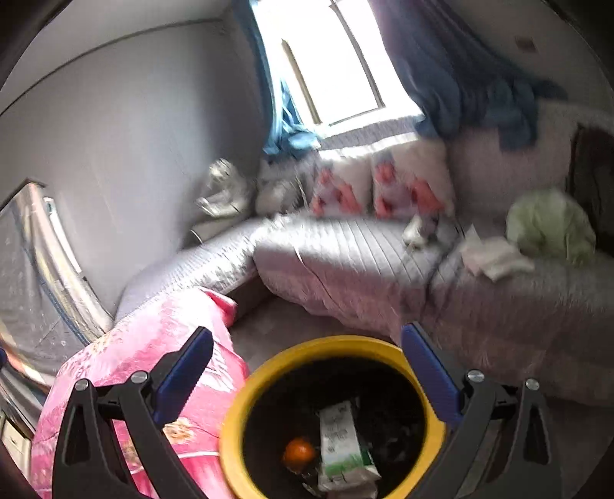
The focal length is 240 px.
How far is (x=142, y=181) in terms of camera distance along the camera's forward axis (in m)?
1.633

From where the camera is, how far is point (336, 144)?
1359 mm

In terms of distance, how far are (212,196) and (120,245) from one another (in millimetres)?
963

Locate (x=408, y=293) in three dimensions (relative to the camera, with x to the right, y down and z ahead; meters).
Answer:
(0.263, 0.085, 0.575)

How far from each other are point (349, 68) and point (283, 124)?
733mm

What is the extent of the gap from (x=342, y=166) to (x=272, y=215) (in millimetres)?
729

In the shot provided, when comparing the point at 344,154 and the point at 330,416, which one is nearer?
the point at 330,416

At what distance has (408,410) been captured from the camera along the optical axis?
239 mm

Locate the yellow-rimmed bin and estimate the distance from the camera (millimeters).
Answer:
[230,441], 222 millimeters

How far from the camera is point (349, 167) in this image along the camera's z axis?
114.0cm

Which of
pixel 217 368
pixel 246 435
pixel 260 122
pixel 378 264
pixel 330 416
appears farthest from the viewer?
pixel 260 122

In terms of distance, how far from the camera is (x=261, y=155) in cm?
229.4

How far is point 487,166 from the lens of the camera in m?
0.699

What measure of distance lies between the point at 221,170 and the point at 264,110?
2.082 feet

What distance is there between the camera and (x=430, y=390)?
0.238ft

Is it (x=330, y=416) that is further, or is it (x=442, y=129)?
(x=442, y=129)

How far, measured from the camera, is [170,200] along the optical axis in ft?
6.004

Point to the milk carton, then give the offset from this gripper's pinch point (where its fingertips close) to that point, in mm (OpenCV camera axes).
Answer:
[342, 445], offset (49, 233, 133)

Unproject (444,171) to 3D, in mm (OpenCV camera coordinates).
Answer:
(567, -368, 807)
